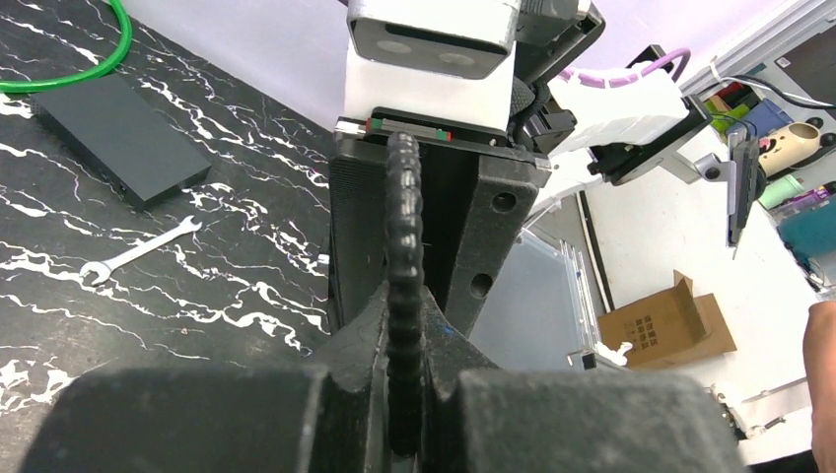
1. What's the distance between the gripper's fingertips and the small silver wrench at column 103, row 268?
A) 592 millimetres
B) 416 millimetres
B)
